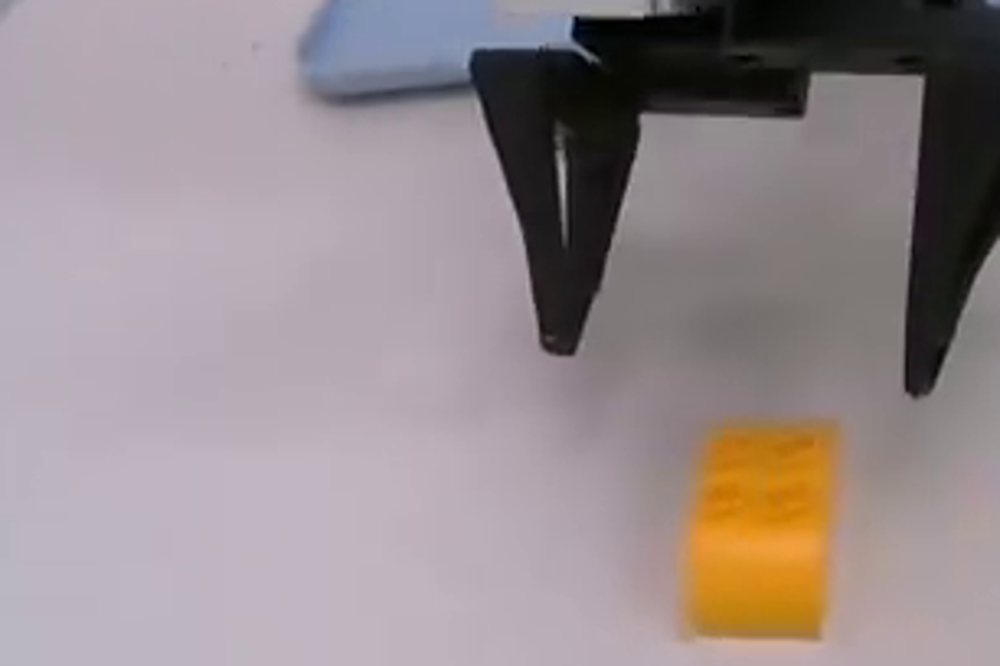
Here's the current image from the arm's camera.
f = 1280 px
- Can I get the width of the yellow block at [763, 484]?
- 3.2 cm
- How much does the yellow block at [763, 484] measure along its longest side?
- 5.3 cm
